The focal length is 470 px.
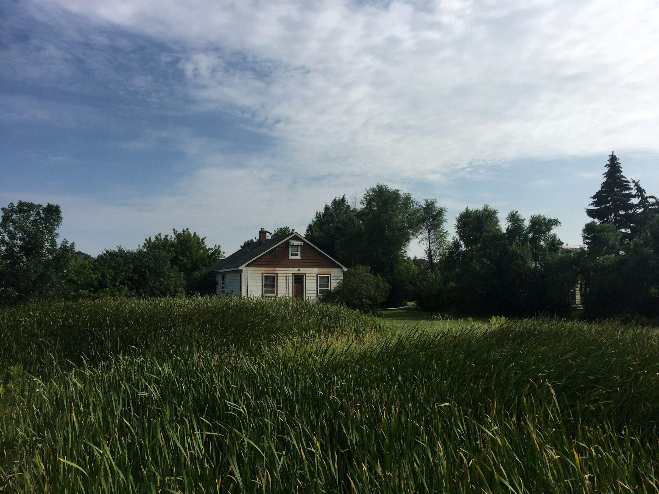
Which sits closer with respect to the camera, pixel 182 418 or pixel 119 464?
pixel 119 464

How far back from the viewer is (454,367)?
18.0ft

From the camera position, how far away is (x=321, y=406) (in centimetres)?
417

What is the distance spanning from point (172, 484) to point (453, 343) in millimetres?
4864

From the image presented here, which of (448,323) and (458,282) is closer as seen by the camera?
(448,323)

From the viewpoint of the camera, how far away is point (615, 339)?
7.55m

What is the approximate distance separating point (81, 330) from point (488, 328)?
8.16 m

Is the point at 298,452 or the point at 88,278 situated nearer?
the point at 298,452

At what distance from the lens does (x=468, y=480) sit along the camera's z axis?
8.71 feet

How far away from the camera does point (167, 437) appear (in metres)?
3.64

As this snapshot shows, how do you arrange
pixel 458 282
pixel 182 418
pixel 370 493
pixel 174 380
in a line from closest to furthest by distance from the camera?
pixel 370 493 → pixel 182 418 → pixel 174 380 → pixel 458 282

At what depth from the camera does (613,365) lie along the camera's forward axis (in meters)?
5.67

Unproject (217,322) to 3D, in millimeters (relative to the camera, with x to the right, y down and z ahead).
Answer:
(-2422, 1643, 10070)

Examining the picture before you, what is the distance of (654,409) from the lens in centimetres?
468

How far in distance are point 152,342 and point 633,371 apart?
7718 millimetres

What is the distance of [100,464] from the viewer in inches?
116

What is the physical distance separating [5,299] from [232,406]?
50.1ft

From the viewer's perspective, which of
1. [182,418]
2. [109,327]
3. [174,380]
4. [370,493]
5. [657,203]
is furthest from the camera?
[657,203]

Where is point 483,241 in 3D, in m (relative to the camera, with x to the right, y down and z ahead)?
(9.16, -0.32, 27.73)

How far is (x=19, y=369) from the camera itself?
740 centimetres

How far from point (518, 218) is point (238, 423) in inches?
993

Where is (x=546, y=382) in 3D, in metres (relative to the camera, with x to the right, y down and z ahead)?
(2.12, 1.33, 4.55)

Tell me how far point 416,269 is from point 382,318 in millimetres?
25959
